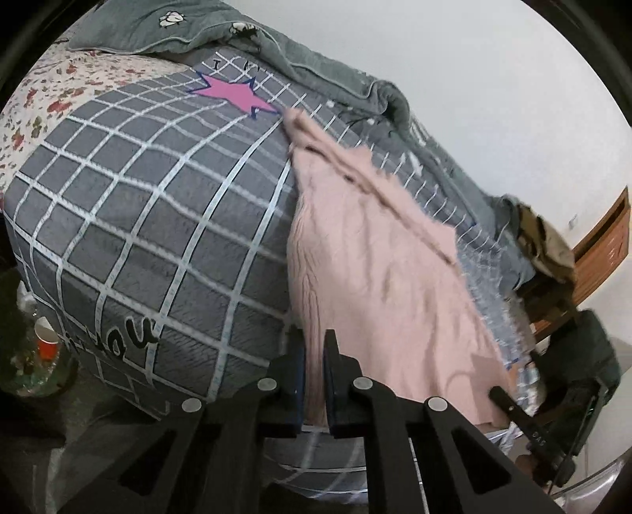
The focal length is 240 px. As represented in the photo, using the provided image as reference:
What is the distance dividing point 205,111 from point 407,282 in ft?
1.000

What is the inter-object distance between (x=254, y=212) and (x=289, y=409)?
152mm

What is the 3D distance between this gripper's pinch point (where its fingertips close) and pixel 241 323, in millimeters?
51

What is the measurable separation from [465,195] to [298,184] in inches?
26.14

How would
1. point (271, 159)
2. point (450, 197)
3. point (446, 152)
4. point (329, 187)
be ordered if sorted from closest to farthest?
point (271, 159) < point (329, 187) < point (450, 197) < point (446, 152)

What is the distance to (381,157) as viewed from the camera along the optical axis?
0.534m

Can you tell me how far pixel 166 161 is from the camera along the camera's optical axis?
152 millimetres

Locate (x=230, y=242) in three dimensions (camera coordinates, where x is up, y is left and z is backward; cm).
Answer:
(2.3, 5.9, -16.7)

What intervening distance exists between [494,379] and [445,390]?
0.094 m

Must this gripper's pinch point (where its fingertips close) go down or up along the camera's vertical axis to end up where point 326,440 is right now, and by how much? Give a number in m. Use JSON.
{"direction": "down", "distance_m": 0.093}

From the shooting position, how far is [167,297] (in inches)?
5.14

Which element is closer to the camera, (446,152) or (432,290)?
(432,290)

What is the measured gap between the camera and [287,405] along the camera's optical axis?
0.234ft

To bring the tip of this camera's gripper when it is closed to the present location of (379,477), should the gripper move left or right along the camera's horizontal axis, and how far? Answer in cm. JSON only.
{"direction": "right", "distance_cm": 1.7}

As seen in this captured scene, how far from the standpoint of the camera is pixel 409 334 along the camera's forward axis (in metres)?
0.207

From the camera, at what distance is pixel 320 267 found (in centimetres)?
17.3

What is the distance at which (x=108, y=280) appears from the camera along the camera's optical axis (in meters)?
0.112

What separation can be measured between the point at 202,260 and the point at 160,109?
0.607 ft

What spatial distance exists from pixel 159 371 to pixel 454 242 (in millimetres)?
519

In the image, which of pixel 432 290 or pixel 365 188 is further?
pixel 365 188

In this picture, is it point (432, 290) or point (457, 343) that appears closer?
point (457, 343)

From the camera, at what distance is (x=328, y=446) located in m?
0.156

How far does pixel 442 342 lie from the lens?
229 mm

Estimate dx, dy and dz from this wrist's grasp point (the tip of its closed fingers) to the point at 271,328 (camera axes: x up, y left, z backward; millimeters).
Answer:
(-2, 27, -32)

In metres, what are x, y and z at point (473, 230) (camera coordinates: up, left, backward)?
(0.136, -0.493, -0.618)

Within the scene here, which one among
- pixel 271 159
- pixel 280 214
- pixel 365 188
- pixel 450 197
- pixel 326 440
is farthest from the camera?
pixel 450 197

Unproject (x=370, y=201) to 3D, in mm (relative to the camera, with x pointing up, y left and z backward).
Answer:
(97, -77, -304)
